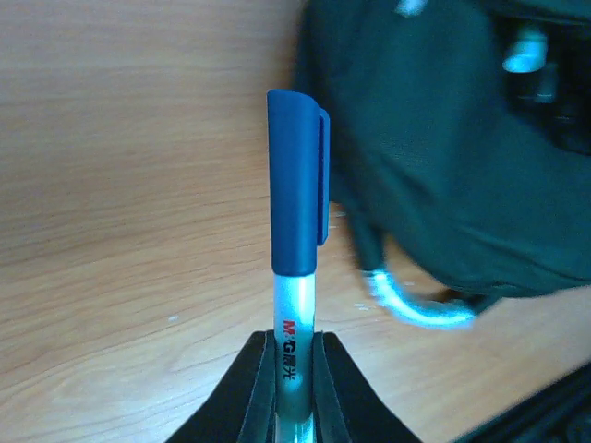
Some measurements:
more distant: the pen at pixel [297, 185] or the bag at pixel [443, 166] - the bag
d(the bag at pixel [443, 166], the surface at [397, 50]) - 0.070 m
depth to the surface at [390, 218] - 0.211 m
